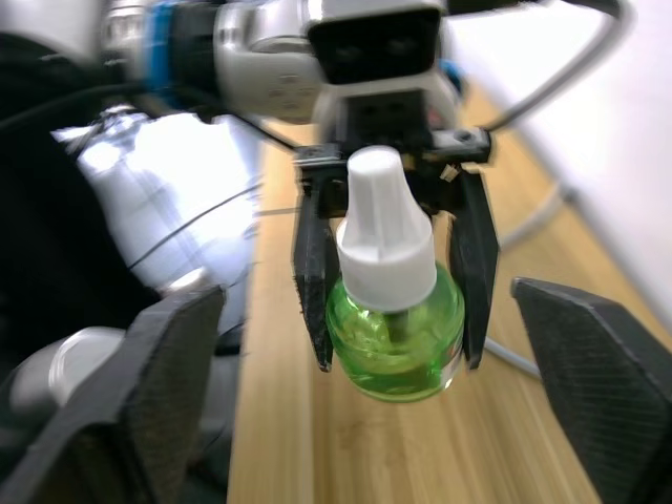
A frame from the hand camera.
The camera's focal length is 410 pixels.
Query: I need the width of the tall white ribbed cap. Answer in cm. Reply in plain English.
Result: I'd put it at 2.4cm.
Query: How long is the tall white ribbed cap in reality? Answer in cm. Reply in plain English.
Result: About 4.3cm.
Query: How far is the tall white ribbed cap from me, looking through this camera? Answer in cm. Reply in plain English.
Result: The tall white ribbed cap sits about 9.9cm away.
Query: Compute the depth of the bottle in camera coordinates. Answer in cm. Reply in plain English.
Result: 10.9cm from the camera.
